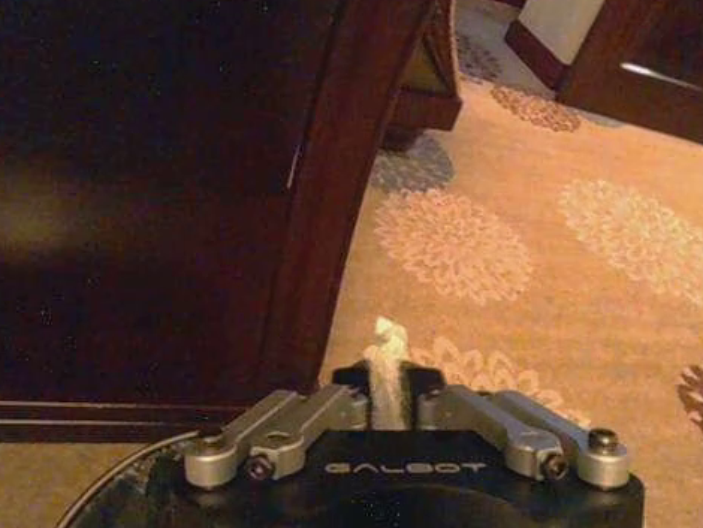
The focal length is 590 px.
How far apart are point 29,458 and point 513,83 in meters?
1.692

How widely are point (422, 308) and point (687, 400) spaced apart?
18.04 inches

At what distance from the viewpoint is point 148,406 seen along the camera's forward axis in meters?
0.675

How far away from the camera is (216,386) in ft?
2.236

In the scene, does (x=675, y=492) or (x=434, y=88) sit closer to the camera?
(x=675, y=492)

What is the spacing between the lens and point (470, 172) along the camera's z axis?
1330 mm

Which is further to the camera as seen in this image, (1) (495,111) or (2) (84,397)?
(1) (495,111)

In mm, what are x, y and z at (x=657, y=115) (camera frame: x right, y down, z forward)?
(989, -480, 1856)

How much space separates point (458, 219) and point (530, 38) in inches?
47.53

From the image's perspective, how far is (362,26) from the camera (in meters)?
0.445

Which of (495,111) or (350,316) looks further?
(495,111)

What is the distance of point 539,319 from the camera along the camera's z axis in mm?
1003

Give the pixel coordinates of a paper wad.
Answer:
(386, 364)

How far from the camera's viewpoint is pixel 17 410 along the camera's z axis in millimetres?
636

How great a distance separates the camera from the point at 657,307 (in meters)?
1.128

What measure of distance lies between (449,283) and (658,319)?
42.7 cm

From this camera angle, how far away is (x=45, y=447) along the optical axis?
647 millimetres

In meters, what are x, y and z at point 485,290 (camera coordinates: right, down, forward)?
(0.234, 0.046, 1.021)
